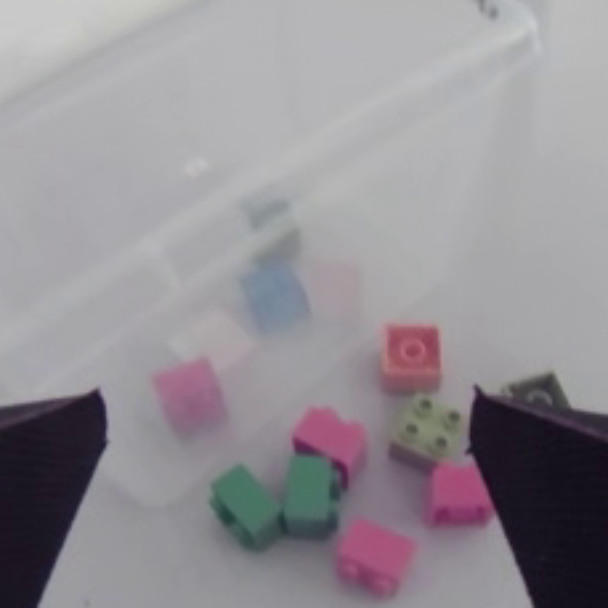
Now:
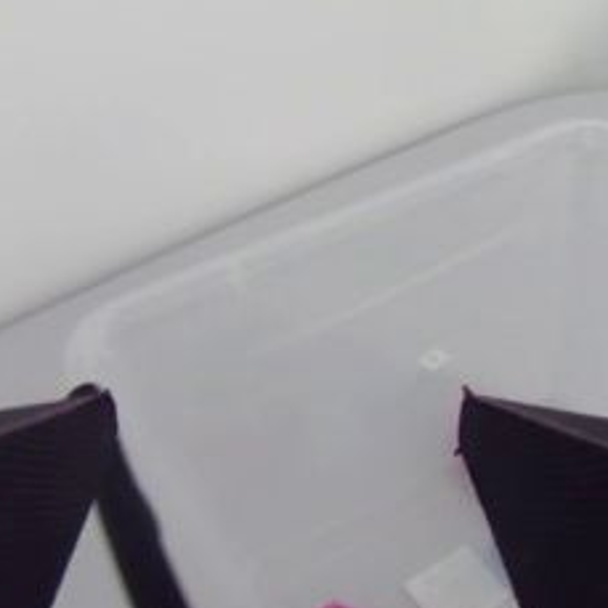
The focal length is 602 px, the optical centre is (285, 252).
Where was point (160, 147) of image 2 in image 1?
out of view
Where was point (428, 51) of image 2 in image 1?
out of view
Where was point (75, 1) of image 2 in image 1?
out of view
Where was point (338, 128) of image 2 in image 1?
out of view
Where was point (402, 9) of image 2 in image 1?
out of view
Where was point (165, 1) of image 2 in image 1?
out of view
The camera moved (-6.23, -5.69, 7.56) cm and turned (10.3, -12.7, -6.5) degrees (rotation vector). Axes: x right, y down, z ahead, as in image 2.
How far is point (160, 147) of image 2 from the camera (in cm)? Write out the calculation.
Same point in image 1: out of view, so can't triangulate
Depth by eye ≈ 53.0 cm
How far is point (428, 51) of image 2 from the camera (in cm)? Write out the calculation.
Same point in image 1: out of view, so can't triangulate
Depth by eye ≈ 65.7 cm
